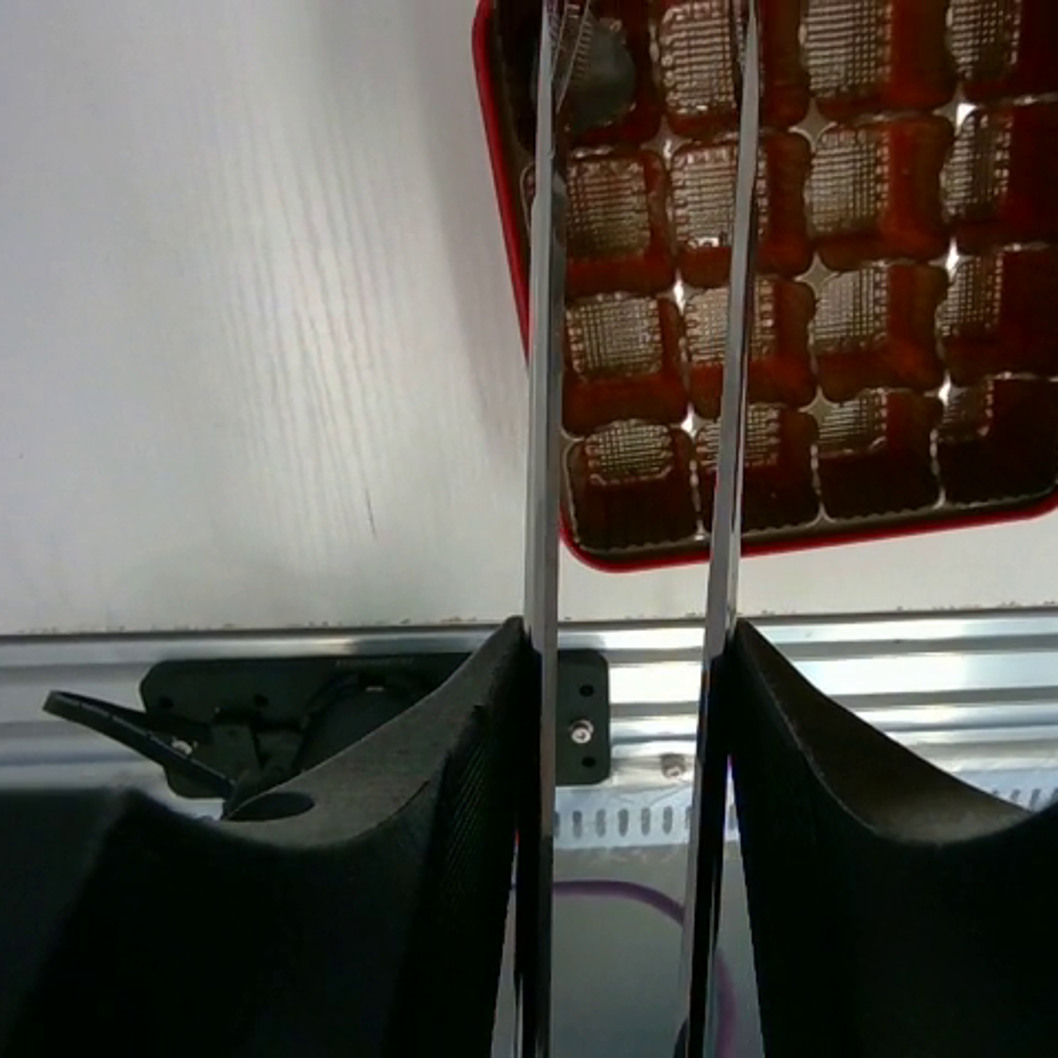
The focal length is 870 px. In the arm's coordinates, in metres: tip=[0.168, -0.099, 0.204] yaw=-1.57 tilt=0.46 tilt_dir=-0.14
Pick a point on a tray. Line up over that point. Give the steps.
Tray: at (944, 142)
Spot straight below the gripper: (596, 385)
Gap right in the image ≈ 0.114 m
Gap up in the image ≈ 0.080 m
Image right, in the arm's axes = (cos(yaw), sin(yaw)) = (cos(-1.57), sin(-1.57)) = (0.001, -1.000)
Image up, in the arm's axes = (-sin(yaw), cos(yaw)) = (1.000, 0.001)
Move = gap right · image right + gap up · image up = 0.114 · (0.001, -1.000) + 0.080 · (1.000, 0.001) = (0.080, -0.114) m
Target = tip + move = (0.168, -0.099) + (0.080, -0.114) = (0.248, -0.213) m
Distance to move = √(0.080² + (-0.114)²) = 0.139 m
Lined up before moving (within 0.02 m)? 0.139 ≥ 0.02, so no
